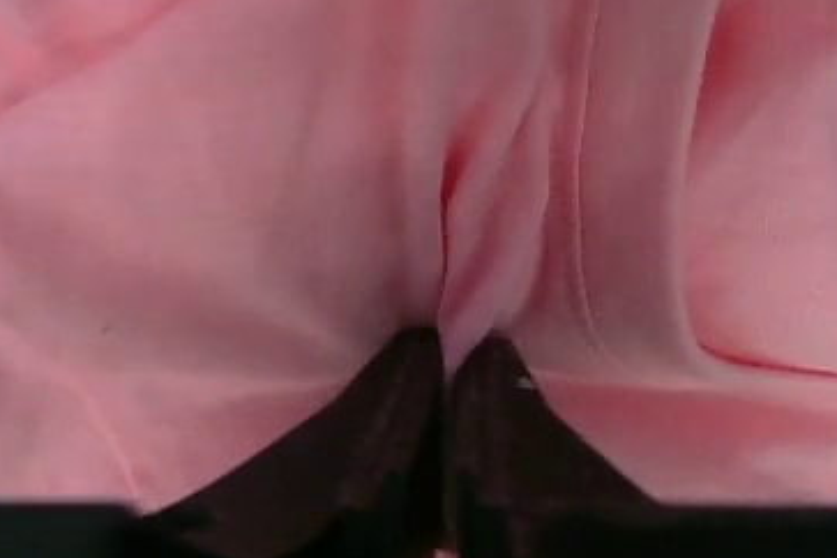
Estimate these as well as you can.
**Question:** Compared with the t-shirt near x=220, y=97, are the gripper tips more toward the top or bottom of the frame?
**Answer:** Bottom.

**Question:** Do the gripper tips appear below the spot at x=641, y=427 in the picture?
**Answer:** No.

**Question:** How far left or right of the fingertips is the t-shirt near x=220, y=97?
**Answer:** Left 3.1 centimetres.

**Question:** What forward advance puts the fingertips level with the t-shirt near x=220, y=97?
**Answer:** 1.2 centimetres.

